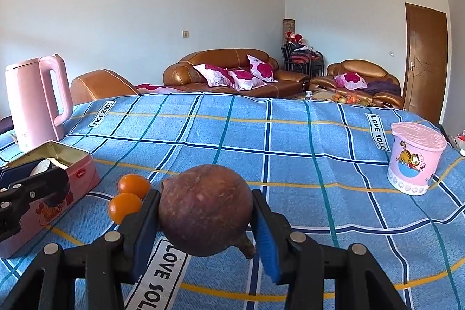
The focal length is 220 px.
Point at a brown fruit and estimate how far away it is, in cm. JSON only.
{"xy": [206, 209], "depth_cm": 8.6}
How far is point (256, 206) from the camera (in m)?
0.10
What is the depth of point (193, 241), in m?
0.09
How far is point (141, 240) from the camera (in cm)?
7.5
